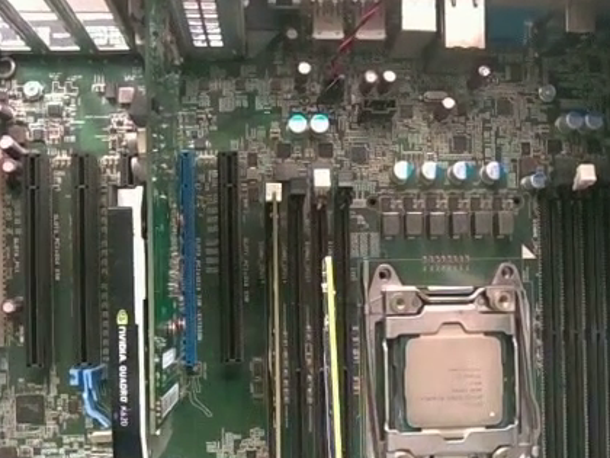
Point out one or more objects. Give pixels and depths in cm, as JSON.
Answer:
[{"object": "CPU socket", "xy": [450, 380], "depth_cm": 24.5}]

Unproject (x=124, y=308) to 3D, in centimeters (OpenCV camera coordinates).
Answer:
(-5.7, 2.5, 17.8)

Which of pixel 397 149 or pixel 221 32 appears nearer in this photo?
pixel 221 32

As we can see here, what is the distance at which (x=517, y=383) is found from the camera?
24.9cm

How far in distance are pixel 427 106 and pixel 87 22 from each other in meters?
0.145

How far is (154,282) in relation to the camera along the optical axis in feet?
0.591

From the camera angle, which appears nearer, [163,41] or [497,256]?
[163,41]

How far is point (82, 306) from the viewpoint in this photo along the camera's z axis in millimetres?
240

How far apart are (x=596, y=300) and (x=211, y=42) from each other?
0.663 feet

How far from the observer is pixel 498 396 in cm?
24.5

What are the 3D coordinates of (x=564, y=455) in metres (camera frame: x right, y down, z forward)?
(0.117, 0.102, 0.250)

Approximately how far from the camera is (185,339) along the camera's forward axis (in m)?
0.235

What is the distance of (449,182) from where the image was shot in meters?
0.261

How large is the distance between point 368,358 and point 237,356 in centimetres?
5.6

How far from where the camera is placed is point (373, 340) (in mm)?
250

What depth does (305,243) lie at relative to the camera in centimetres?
25.0

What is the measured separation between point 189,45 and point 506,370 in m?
0.194

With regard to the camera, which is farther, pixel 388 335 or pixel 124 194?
pixel 388 335
